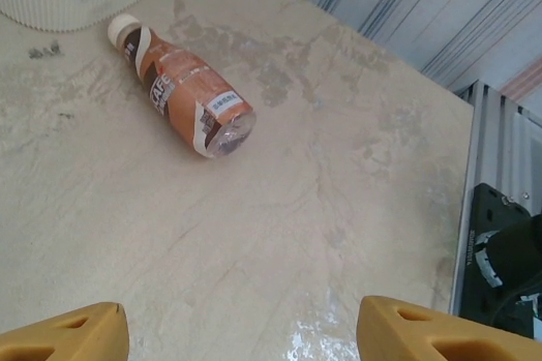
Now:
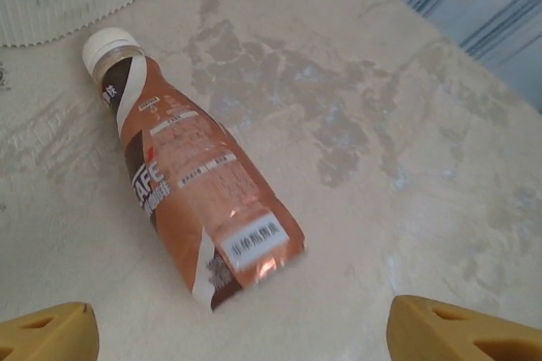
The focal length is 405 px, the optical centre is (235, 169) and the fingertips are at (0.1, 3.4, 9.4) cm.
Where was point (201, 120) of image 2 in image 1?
[187, 52]
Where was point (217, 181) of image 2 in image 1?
[201, 76]
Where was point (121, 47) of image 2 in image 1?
[133, 23]
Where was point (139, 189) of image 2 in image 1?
[155, 93]
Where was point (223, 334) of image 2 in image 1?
[213, 182]
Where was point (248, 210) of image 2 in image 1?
[219, 88]
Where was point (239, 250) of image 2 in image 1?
[217, 106]
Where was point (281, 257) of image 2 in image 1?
[240, 109]
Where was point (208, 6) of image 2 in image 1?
[178, 7]
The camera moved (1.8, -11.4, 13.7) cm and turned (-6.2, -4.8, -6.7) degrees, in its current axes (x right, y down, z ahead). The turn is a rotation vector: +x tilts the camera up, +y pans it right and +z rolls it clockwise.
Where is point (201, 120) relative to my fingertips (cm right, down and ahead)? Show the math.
Same point in image 1: (187, 52)
Lens distortion: small
Corrected for the turn = (187, 52) rotated by (6.2, 4.8, 6.7) degrees = (237, 1)
Parallax in y = 1 - 120 = -119 px
Pixels from centre = 1 - 169 = -168 px
Depth = (focal length · move down - pixels from centre · move ahead) / parallax = (405 · (-11.4) - (-168) · 13.7) / (-119) = (-4617 - (-2301.6)) / (-119) = -2315.4 / (-119) = 19.5 cm
Right of the camera = (x - centre x) · depth / focal length = (201 - 235) · 19.5 / 405 = -1.6 cm
Down from the camera = (y - centre y) · depth / focal length = (120 - 169) · 19.5 / 405 = -2.4 cm
Offset = (right, down, depth) - fingertips = (-1.6, -2.4, 19.5) - (0.1, 3.4, 9.4) = (-1.7, -5.8, 10.1) cm
Between the fingers? no
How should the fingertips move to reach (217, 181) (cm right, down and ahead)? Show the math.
Same point in image 1: (201, 76)
Lens distortion: small
Corrected for the turn = (201, 76) rotated by (6.2, 4.8, 6.7) degrees = (248, 27)
Parallax in y = 27 - 181 = -154 px
Pixels from centre = 27 - 169 = -142 px
Depth = (focal length · move down - pixels from centre · move ahead) / parallax = (405 · (-11.4) - (-142) · 13.7) / (-154) = (-4617 - (-1945.4)) / (-154) = -2671.6 / (-154) = 17.3 cm
Right of the camera = (x - centre x) · depth / focal length = (217 - 235) · 17.3 / 405 = -0.8 cm
Down from the camera = (y - centre y) · depth / focal length = (181 - 169) · 17.3 / 405 = 0.5 cm
Offset = (right, down, depth) - fingertips = (-0.8, 0.5, 17.3) - (0.1, 3.4, 9.4) = (-0.9, -2.9, 7.9) cm
Between the fingers? no
